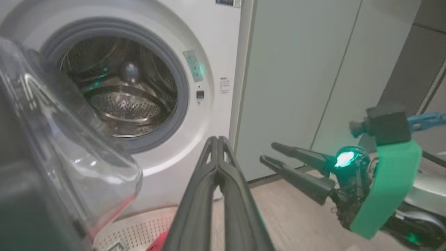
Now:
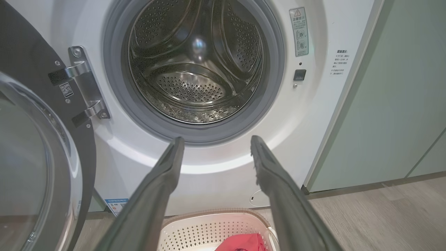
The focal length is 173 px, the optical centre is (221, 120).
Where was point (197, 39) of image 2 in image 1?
[129, 65]
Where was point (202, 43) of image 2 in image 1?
[134, 68]
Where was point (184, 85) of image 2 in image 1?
[120, 104]
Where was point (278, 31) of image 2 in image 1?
[178, 66]
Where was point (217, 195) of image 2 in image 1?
[151, 199]
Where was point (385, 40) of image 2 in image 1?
[252, 70]
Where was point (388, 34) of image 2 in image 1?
[253, 66]
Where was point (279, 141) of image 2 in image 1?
[195, 144]
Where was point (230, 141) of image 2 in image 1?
[156, 148]
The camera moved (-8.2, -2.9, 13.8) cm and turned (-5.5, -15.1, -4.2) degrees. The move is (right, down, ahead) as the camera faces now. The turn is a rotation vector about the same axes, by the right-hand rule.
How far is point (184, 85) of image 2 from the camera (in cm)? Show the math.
In image 1: (120, 104)
Lens distortion: small
With the camera's turn undone = (120, 104) rotated by (5.5, 15.1, 4.2) degrees = (175, 84)
Shift in x = 175 − 184 = -9 px, too small to triangulate
Depth by eye ≈ 71.4 cm
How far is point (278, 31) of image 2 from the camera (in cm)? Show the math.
In image 1: (178, 66)
Lens distortion: small
With the camera's turn undone = (178, 66) rotated by (5.5, 15.1, 4.2) degrees = (228, 47)
Shift in x = 228 − 278 = -50 px
Pixels from centre = 228 − 221 = 7 px
Depth = (focal length × move right − pixels from centre × move ahead) ÷ shift = (173 × (-8.2) − 7 × 13.8) ÷ (-50) = (-1418.6 − 96.6) ÷ (-50) = -1515.2 ÷ (-50) = 30.3 cm
